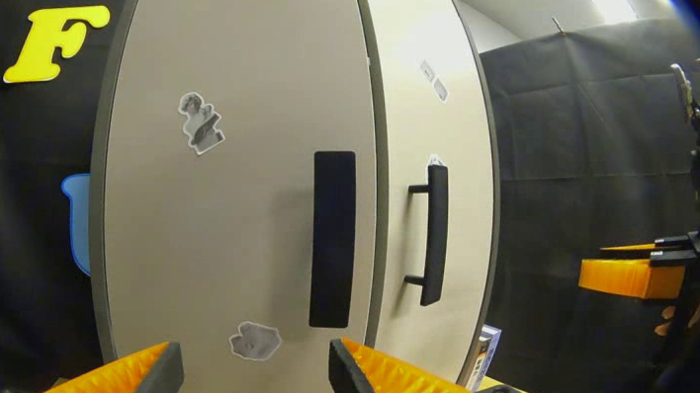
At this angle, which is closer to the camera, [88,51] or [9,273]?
[9,273]

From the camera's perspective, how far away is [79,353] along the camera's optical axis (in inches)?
19.13

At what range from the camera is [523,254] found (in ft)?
3.88

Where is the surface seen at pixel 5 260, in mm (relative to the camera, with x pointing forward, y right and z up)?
(386, -777, -181)

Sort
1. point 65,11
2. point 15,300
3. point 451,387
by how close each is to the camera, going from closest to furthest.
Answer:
point 451,387 → point 15,300 → point 65,11

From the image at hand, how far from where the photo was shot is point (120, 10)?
588 mm

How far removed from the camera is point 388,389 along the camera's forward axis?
100mm

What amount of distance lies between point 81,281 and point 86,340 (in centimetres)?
18.8

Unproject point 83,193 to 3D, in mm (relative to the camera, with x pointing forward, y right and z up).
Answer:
(537, -604, 10)

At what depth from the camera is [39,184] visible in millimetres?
462

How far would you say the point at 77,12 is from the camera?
49.8 cm

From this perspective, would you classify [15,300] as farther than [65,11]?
No

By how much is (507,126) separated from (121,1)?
1.61m

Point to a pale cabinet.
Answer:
[236,213]

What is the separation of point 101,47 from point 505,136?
158.9cm

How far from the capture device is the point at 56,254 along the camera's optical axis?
486 millimetres

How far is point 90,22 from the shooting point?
52.9 centimetres

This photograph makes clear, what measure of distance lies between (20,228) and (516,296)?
1680 mm
